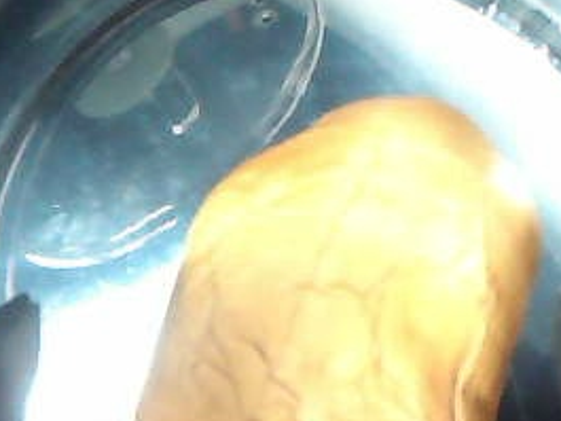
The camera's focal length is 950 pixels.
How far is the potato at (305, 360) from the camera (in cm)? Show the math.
True size ≈ 4.2 cm
Opposite edges: (163, 329), (496, 403)
Apparent size = √((496 - 163)² + (403 - 329)²) = 341 px
Distance from the camera = focal length × true size / apparent size = 950 × 4.2 / 341 = 11.7 cm
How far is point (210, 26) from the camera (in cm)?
19.9
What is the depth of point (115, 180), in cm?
19.6
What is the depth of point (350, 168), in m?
0.123
